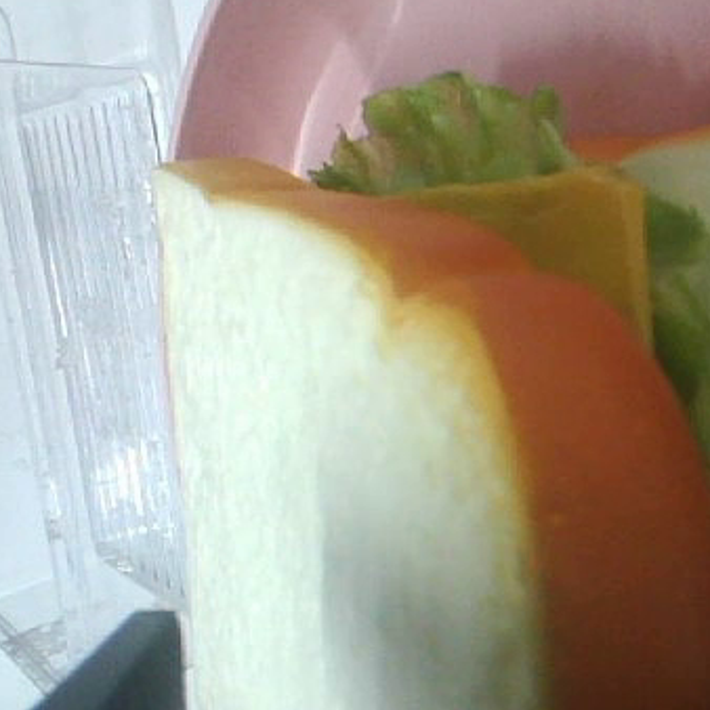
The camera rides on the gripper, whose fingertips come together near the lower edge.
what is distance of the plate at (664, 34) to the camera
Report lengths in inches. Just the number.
5.6
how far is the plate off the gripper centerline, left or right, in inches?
right 1.5
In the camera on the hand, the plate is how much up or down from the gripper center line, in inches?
up 2.7
